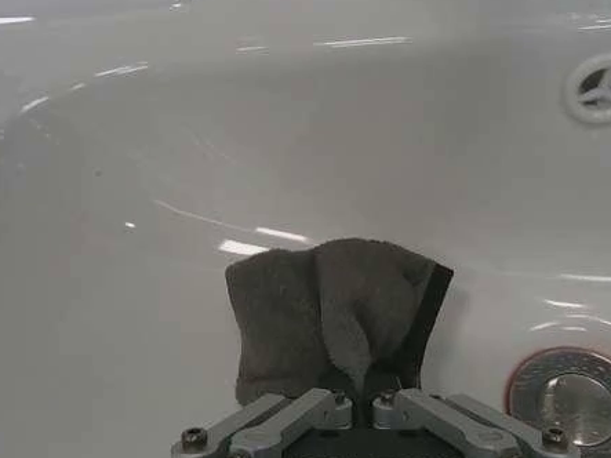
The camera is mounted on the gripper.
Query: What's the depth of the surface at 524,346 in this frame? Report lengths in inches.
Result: 9.8
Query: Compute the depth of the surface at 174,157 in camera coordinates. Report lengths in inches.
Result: 11.4
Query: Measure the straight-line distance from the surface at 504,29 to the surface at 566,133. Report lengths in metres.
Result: 0.051
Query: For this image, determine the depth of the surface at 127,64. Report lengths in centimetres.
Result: 27.9
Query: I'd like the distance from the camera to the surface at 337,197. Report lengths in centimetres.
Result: 27.4
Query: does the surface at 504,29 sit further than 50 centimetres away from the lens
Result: No
